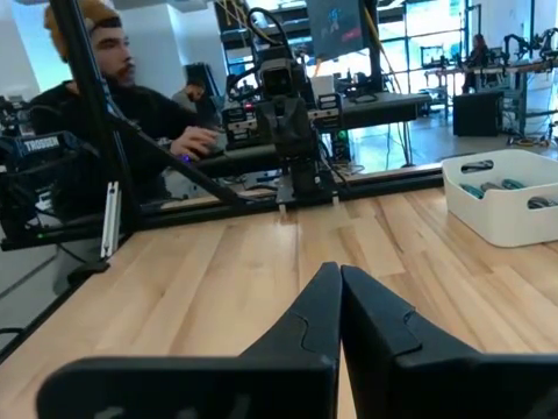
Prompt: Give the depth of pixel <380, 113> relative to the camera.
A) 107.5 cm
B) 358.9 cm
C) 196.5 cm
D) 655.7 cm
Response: A

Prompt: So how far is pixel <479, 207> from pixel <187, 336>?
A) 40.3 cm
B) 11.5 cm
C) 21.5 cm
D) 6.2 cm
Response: A

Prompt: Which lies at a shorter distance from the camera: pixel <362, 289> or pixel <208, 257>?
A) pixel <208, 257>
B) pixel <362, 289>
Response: B

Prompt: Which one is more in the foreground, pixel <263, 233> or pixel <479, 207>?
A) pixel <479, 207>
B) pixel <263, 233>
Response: A

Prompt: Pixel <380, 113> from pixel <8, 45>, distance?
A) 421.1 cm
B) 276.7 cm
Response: A

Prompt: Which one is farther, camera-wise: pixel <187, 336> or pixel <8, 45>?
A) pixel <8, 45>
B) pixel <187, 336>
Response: A

